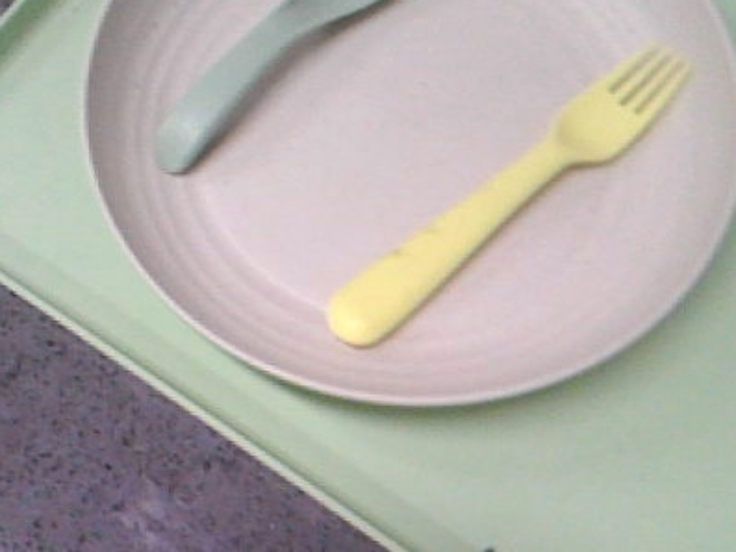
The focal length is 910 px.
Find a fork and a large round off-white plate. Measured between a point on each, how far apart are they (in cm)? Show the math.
Fork: pixel (610, 113), depth ≈ 33.1 cm
Large round off-white plate: pixel (395, 112), depth ≈ 34.3 cm
Gap across the image ≈ 7.5 cm
Depth gap = 34.3 - 33.1 = 1.2 cm
Total distance = √(gap across the image² + depth gap²) = √(7.5² + 1.2²) = 7.6 cm
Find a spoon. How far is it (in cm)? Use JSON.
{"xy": [284, 30], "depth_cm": 34.0}
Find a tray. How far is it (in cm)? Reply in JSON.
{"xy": [664, 488], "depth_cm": 29.8}
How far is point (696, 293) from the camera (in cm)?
31.8
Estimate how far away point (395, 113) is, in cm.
34.3
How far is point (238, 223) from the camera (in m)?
0.332
